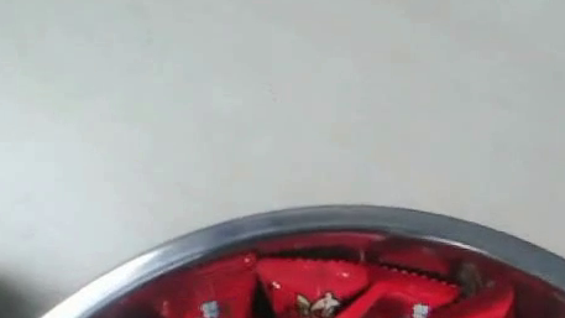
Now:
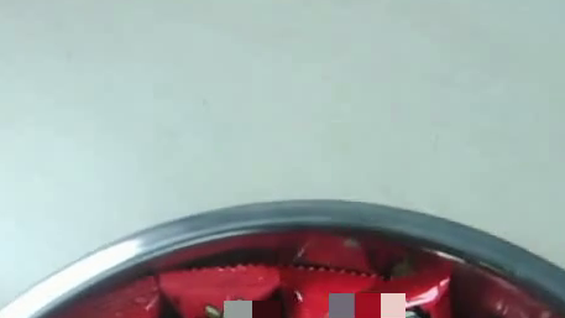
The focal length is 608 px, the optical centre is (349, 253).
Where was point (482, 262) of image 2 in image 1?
[551, 282]
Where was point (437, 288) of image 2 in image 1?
[506, 303]
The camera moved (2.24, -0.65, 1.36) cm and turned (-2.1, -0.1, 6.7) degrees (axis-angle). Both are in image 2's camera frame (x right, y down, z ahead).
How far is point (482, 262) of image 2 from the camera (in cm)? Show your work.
Match in image 1: (551, 282)
Lens distortion: small
With the camera's turn undone = (551, 282) rotated by (2.1, 0.1, -6.7) degrees = (553, 236)
Disparity in x = 553 - 482 = 71 px
Pixels from centre = 553 - 349 = 204 px
Depth = (focal length × move right - pixels from centre × move ahead) / disparity = (608 × 2.24 - 204 × 1.36) / 71 = (1361.92 - 277.44) / 71 = 1084.48 / 71 = 15.3 cm
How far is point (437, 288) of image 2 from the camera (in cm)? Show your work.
Match in image 1: (506, 303)
Lens distortion: small
With the camera's turn undone = (506, 303) rotated by (2.1, 0.1, -6.7) degrees = (510, 262)
Disparity in x = 510 - 437 = 73 px
Pixels from centre = 510 - 349 = 161 px
Depth = (focal length × move right - pixels from centre × move ahead) / disparity = (608 × 2.24 - 161 × 1.36) / 73 = (1361.92 - 218.96) / 73 = 1142.96 / 73 = 15.7 cm
